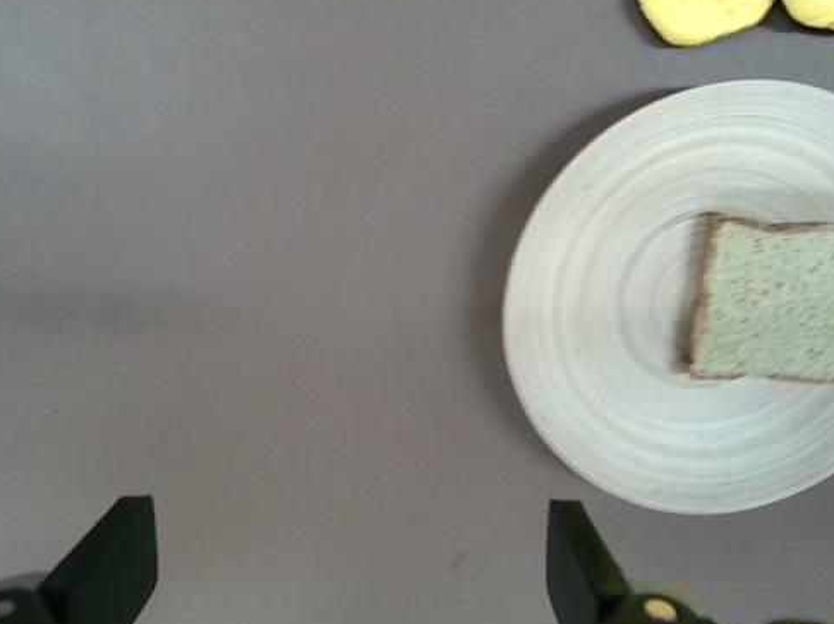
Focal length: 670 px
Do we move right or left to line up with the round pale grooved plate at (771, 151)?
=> right
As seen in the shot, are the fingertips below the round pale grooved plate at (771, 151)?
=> yes
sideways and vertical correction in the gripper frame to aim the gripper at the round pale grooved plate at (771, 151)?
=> right 25.6cm, up 12.6cm
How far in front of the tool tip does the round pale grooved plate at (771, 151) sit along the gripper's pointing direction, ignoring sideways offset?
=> approximately 27.8cm
